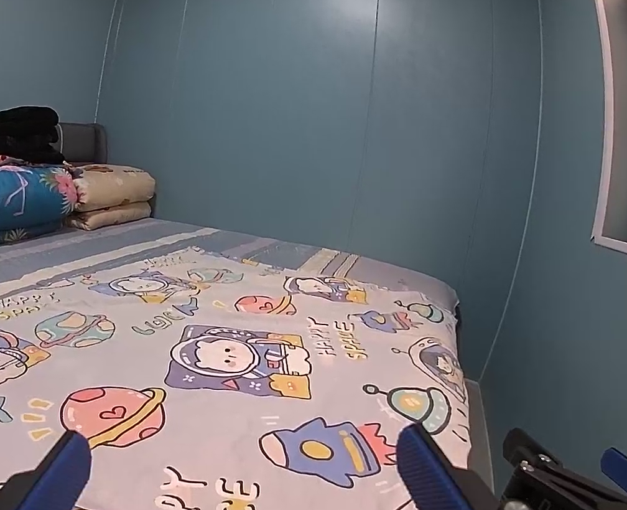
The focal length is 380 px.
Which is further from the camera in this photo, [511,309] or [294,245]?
[294,245]

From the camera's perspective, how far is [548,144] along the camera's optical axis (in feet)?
4.781

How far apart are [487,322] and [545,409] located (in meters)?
0.888

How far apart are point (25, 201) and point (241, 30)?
1502 mm

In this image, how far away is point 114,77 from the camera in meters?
2.237

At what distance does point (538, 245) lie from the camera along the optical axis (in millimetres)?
1442

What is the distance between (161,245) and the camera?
1.529 meters

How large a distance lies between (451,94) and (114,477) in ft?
6.413

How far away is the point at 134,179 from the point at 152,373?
1728mm

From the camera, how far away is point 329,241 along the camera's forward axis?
1.978 m

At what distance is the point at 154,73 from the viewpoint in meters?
2.140

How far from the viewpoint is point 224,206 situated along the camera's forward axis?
2.121 m

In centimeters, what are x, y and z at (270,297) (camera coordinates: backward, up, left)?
(-104.7, -11.8, 11.9)

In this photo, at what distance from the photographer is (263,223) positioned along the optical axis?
207.4 cm

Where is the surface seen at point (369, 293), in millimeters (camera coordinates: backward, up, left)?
(-1236, -121, -184)

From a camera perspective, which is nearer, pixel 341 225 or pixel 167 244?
pixel 167 244

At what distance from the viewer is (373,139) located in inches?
72.56

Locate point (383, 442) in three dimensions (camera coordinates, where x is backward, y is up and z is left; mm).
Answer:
(-504, -265, -111)

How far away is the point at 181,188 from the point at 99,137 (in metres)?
0.803

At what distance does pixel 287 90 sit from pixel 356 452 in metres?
1.865

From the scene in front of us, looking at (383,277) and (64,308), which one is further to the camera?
(383,277)

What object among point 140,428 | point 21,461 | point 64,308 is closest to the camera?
point 21,461

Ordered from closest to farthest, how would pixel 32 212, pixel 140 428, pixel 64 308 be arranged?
pixel 140 428 → pixel 64 308 → pixel 32 212
